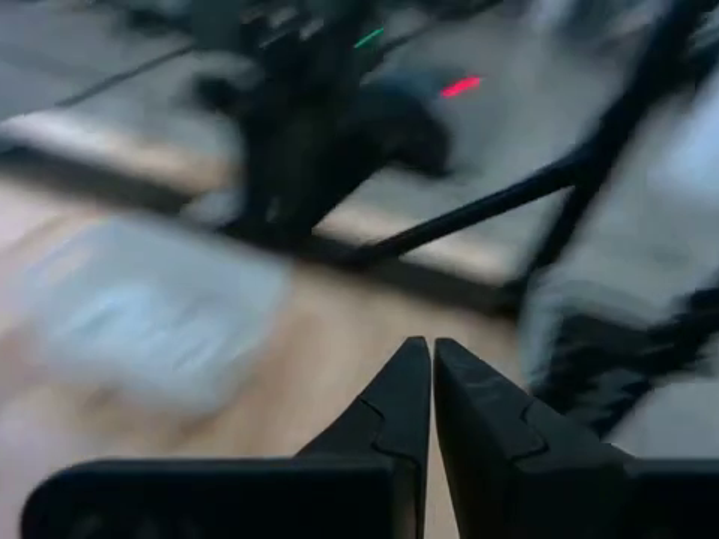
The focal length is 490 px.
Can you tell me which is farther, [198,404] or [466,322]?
[466,322]

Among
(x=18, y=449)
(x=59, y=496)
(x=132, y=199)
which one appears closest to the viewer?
(x=59, y=496)

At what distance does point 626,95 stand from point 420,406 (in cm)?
46.6

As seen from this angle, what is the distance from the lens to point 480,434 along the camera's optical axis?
6.8cm

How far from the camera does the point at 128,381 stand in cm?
46.5

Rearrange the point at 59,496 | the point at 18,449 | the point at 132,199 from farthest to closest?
the point at 132,199
the point at 18,449
the point at 59,496

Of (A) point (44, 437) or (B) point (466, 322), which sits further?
(B) point (466, 322)

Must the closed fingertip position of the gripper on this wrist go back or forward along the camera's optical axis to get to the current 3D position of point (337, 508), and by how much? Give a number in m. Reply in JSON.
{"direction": "back", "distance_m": 0.073}

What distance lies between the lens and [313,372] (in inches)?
19.85

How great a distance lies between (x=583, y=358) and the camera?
0.643 m

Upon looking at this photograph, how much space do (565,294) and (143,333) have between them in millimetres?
479

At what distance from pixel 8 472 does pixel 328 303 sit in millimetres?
329

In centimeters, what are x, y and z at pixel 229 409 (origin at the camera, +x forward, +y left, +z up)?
(46.0, 12.1, -13.1)

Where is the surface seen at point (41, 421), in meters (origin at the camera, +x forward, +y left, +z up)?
(0.425, 0.271, -0.130)

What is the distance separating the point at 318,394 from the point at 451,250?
0.303 metres

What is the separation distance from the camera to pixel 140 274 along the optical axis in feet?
1.910

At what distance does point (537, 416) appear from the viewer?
0.067 m

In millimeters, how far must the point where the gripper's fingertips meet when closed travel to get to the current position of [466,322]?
522

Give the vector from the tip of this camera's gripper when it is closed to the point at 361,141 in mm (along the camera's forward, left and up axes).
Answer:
(229, 15, 109)

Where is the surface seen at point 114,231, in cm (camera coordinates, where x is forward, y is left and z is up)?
(63.2, 31.0, 4.8)

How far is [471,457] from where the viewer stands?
73 millimetres

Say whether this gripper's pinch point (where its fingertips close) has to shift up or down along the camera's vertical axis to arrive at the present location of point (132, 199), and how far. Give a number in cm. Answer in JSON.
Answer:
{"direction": "up", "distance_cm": 11.5}

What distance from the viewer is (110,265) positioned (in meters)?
0.583

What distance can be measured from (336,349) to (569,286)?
0.295 meters

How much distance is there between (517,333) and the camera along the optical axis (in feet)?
2.041

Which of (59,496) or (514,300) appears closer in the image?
(59,496)

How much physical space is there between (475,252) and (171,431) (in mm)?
455
